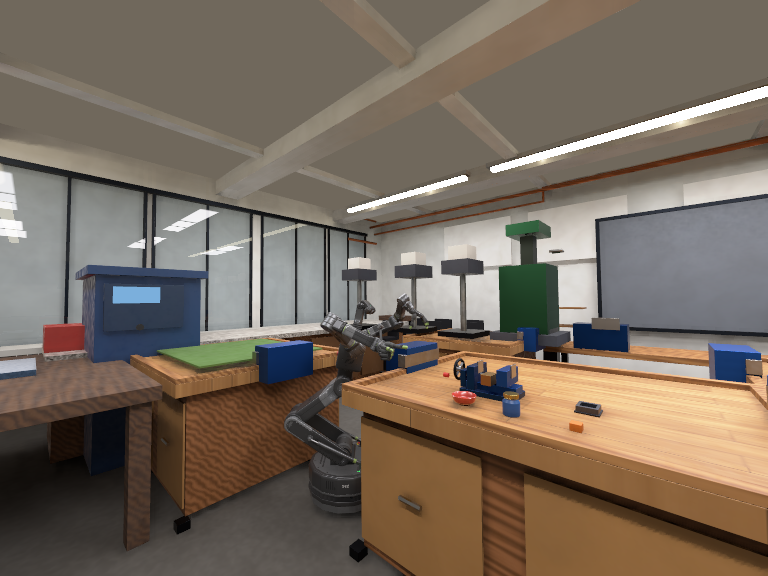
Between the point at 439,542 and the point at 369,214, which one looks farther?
the point at 369,214

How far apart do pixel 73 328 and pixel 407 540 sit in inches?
130.17

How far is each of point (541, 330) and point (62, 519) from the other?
4.008m

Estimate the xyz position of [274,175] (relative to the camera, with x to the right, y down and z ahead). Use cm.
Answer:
(-150.6, -154.7, 432.8)

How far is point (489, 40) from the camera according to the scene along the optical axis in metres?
2.093

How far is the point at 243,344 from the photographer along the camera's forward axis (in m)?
3.051

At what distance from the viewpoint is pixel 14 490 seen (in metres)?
2.239

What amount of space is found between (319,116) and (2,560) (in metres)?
3.817

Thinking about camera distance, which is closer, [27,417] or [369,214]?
[27,417]

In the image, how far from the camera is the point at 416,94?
103.91 inches

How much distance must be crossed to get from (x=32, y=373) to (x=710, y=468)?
3.389 metres

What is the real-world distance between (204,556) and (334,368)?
1405 millimetres

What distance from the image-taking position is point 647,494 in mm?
842

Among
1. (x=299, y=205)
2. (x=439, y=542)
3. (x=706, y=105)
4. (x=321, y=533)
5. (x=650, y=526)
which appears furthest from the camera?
(x=299, y=205)

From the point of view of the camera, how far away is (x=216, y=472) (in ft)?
6.611

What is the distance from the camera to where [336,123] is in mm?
3077

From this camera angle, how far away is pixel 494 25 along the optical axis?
2029 millimetres

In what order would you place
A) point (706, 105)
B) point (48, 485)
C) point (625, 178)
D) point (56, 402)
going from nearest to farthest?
point (56, 402), point (48, 485), point (706, 105), point (625, 178)

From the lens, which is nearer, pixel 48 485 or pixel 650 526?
pixel 650 526

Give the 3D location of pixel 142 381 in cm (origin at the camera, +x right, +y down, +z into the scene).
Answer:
(-143.8, 55.7, 187.4)

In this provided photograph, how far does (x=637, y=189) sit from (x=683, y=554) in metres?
5.284

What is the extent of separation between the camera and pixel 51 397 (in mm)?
1575

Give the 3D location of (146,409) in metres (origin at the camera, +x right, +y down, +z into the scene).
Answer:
(-1.331, 0.681, 1.763)
